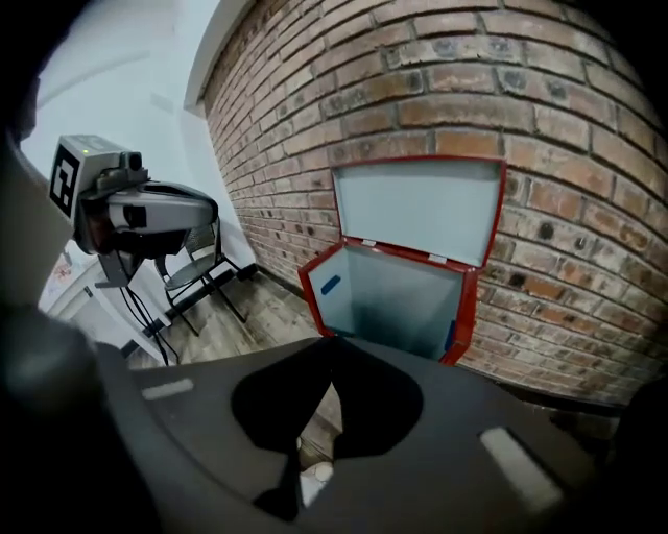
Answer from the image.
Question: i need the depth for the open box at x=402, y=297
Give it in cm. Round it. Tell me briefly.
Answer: The camera is 42 centimetres from the open box at x=402, y=297.

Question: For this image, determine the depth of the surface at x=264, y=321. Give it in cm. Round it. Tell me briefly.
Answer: 88 centimetres, roughly.

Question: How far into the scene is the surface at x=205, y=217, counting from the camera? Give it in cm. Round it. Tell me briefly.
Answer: About 12 centimetres.

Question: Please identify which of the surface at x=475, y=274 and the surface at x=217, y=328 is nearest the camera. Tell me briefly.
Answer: The nearer one is the surface at x=475, y=274.

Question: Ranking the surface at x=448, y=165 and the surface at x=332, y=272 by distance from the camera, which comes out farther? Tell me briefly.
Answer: Probably the surface at x=332, y=272.

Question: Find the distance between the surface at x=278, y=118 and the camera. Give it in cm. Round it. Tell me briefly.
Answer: Close to 39 centimetres.

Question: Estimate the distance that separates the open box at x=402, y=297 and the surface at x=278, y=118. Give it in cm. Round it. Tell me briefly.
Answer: It's about 68 centimetres.

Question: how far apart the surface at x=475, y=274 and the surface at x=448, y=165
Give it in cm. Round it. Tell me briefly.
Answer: About 21 centimetres apart.

